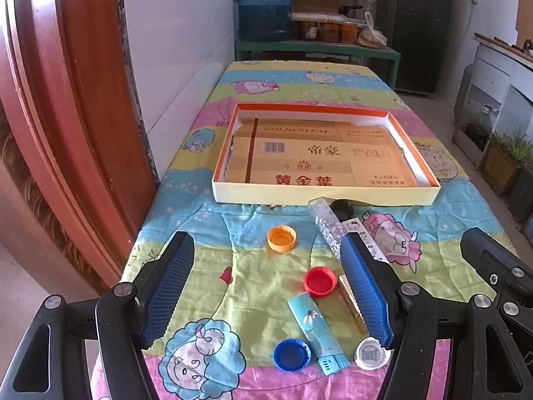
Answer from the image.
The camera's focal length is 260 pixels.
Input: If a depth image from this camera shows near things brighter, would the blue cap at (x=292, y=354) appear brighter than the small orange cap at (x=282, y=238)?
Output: Yes
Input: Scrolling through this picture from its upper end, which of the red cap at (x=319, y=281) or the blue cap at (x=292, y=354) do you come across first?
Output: The red cap
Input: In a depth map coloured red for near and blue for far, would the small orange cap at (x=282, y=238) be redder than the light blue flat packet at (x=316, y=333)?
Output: No
